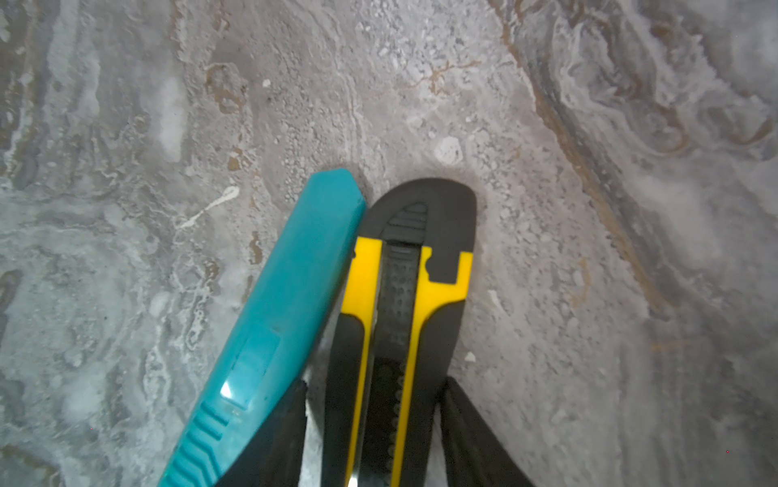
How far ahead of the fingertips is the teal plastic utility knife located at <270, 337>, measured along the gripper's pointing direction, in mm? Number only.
6
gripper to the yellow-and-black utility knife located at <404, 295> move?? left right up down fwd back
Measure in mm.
12 to the right / 34 up / 6 forward
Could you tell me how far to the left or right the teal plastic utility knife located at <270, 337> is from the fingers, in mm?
32 to the left
